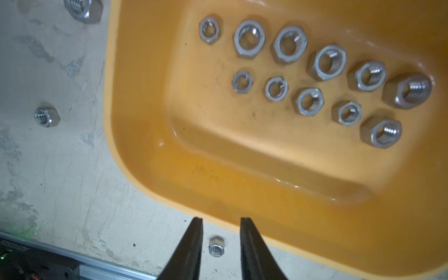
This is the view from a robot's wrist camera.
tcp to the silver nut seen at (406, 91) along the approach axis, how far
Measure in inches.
2.7in
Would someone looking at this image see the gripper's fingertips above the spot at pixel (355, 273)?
Yes
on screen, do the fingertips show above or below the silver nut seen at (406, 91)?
Below
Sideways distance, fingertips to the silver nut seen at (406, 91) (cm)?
Right by 15.1cm
